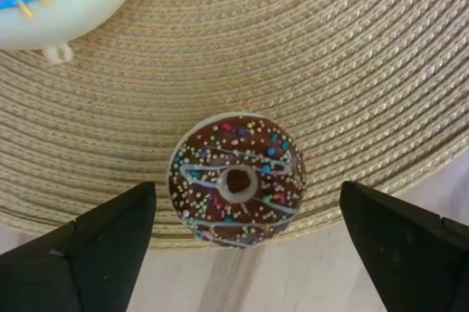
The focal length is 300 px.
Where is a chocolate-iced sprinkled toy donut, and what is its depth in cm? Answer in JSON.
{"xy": [235, 166], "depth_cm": 9.7}
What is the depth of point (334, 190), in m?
0.12
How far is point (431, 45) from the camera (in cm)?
11.0
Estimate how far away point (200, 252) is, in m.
0.12
